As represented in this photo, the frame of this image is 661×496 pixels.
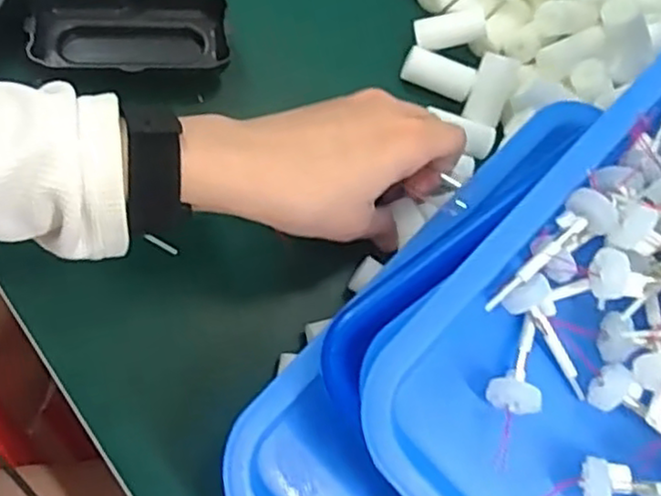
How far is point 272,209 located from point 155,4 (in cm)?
16.7

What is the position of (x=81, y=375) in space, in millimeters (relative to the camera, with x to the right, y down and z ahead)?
(-127, 65, 341)

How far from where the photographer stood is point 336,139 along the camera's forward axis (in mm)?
305

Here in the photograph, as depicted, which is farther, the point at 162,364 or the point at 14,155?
the point at 162,364

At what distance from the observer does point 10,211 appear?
0.26 m

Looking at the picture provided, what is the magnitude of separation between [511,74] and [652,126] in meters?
0.10

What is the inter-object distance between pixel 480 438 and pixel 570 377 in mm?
47

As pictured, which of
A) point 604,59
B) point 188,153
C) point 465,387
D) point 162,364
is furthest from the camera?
point 604,59

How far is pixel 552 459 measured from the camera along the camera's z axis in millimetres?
319

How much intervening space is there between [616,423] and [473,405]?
0.06 meters

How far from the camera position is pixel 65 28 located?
1.240ft

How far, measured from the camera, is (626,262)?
31.2 cm

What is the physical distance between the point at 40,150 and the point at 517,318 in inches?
8.49

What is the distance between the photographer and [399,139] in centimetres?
31.0

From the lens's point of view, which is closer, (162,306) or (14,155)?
(14,155)

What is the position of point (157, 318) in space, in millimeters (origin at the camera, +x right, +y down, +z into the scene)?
(-94, 38, 365)

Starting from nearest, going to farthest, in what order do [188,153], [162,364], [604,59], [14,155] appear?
[14,155], [188,153], [162,364], [604,59]

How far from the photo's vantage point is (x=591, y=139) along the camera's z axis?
0.32 m

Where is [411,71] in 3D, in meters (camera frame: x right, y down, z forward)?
(0.047, -0.107, 0.423)

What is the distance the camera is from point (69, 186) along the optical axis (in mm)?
260

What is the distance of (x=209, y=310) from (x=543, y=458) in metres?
0.17

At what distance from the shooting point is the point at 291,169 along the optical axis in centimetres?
29.7

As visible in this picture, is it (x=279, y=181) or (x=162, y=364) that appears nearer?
(x=279, y=181)
